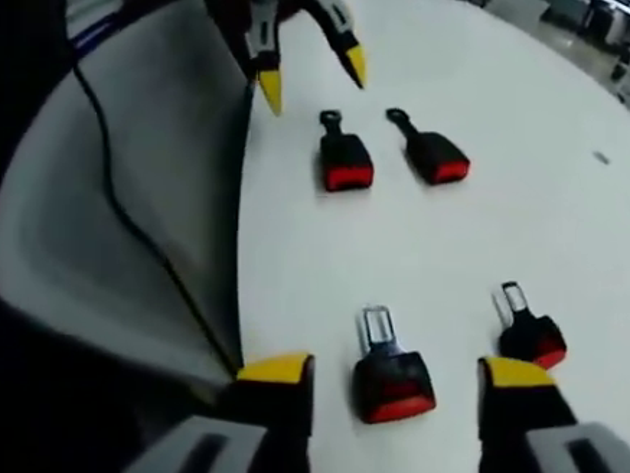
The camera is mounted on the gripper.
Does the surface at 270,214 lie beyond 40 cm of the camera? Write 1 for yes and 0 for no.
0
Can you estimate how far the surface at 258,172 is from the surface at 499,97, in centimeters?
46.4 cm.
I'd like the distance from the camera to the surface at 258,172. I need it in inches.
12.9 in.
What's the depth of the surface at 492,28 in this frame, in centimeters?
87.2 cm.
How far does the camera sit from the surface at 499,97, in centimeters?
45.5 cm.
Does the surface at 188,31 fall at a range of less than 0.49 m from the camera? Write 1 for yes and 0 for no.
1
